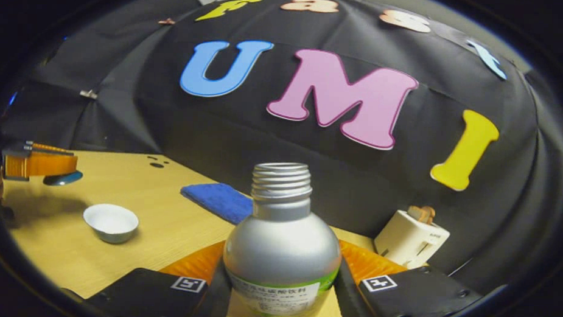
the surface at <201, 268>/the surface at <212, 236> closer to camera	The surface at <201, 268>
the surface at <430, 194> distance to camera	44.6 centimetres
range the surface at <176, 85> to the surface at <230, 160>	37.0 centimetres
Euclidean distance the surface at <262, 225> to the surface at <430, 194>	58.9 centimetres
farther item, the surface at <176, 85> vs the surface at <262, 225>	The surface at <176, 85>
measured depth of the surface at <230, 160>	59.8 centimetres
